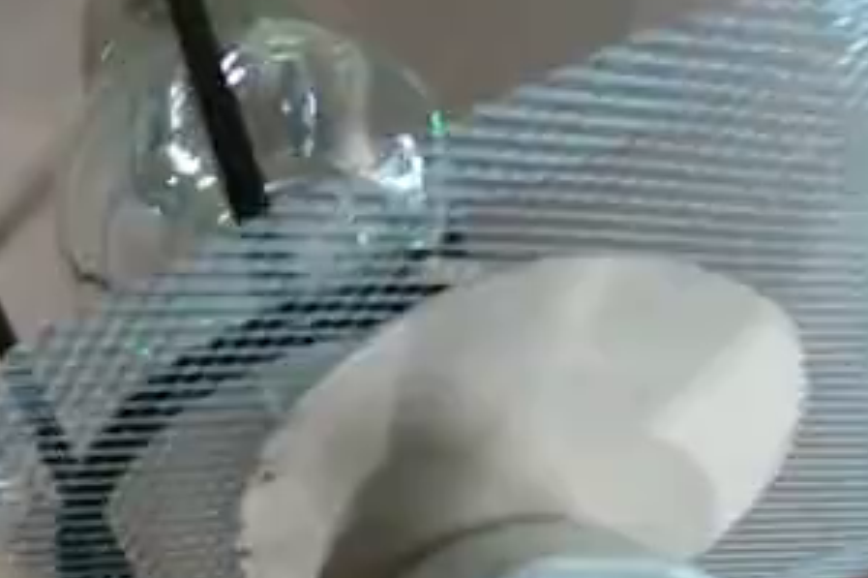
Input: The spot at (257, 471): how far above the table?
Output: Its height is 0.128 metres.
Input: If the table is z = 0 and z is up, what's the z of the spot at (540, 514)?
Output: It's 0.139 metres up.
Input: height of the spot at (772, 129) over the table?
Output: Its height is 0.131 metres.
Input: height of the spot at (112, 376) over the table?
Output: Its height is 0.124 metres.
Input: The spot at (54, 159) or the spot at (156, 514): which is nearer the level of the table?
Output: The spot at (54, 159) is lower.
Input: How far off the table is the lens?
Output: The camera is at 0.224 metres.
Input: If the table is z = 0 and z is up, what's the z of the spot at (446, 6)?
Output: Its height is 0.000 metres.
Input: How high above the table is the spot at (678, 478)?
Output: Its height is 0.136 metres.
